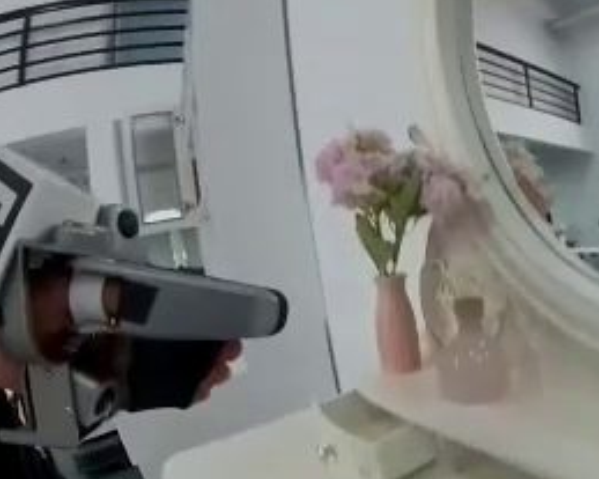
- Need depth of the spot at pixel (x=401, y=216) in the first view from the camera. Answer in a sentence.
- It's 36.9 cm away.
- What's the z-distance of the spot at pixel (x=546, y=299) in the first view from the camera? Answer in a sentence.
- Its depth is about 26.4 cm.
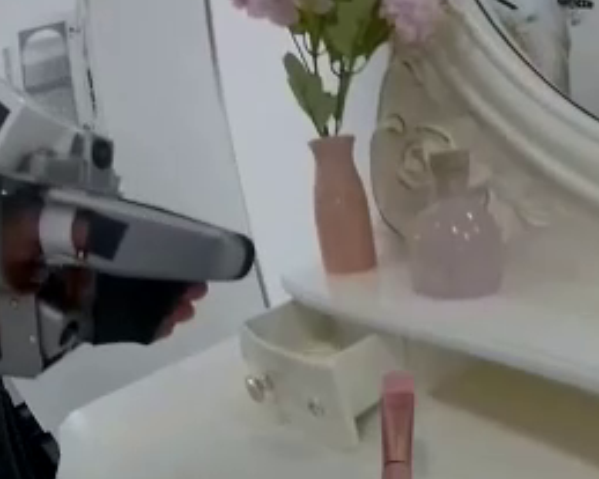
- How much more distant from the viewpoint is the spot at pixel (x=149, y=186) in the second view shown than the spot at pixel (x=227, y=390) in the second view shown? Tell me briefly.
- 42.9 cm.
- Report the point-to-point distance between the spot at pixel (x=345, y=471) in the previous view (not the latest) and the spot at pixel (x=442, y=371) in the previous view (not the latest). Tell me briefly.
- Around 16.1 cm.
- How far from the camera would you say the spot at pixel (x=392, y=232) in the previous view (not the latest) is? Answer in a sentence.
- The camera is 43.4 cm from the spot at pixel (x=392, y=232) in the previous view (not the latest).
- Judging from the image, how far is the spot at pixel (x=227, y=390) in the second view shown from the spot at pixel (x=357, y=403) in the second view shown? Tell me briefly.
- ~17.3 cm
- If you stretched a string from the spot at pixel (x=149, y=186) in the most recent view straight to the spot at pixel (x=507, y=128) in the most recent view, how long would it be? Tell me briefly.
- Best guess: 71.9 cm.
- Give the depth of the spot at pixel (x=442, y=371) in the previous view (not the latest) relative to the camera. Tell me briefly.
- Looks like 32.9 cm.
